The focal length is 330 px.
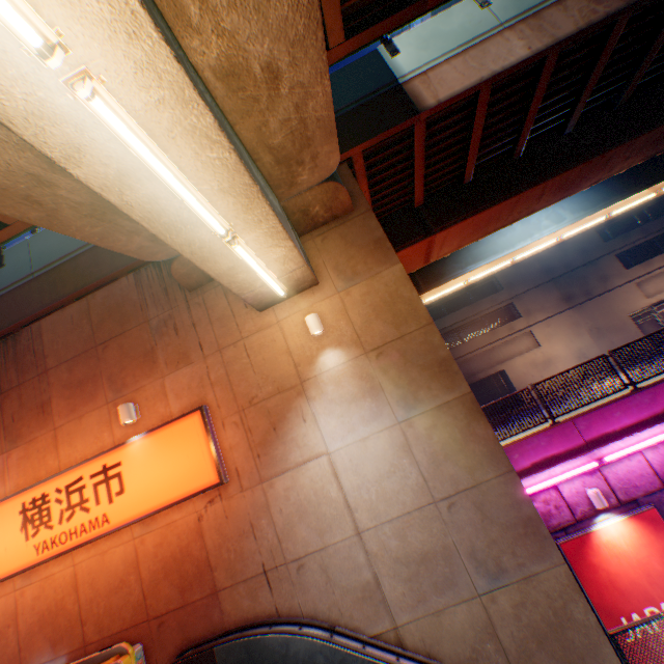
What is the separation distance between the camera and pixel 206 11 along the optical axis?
3.05 metres

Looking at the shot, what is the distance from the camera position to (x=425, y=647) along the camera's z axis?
18.1ft

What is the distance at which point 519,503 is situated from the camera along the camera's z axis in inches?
225

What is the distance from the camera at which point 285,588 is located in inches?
242

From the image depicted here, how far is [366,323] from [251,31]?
16.1 ft

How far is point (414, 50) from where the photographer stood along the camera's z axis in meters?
8.56

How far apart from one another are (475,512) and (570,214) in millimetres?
15684

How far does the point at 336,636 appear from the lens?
5562mm

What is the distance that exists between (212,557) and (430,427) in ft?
16.3

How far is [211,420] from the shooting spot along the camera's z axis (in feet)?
23.5

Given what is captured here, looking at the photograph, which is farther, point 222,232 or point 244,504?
point 244,504

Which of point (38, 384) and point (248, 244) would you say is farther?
point (38, 384)

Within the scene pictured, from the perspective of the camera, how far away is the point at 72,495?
7.25 metres

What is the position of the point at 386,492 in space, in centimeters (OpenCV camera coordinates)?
(101, 299, 618)

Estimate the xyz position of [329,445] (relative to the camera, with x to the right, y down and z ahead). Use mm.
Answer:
(-52, 2256, 6594)

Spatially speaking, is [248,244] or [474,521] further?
[474,521]

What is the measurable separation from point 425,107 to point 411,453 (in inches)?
317

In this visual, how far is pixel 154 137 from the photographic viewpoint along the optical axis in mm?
3244

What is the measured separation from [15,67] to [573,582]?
29.7ft

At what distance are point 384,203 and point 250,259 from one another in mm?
7174

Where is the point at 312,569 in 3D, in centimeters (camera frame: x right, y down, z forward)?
(-35, 437, 612)

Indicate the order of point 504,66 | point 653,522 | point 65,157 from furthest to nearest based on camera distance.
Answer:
point 653,522, point 504,66, point 65,157

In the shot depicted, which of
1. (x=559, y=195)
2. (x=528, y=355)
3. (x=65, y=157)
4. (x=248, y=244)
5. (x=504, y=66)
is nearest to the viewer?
(x=65, y=157)
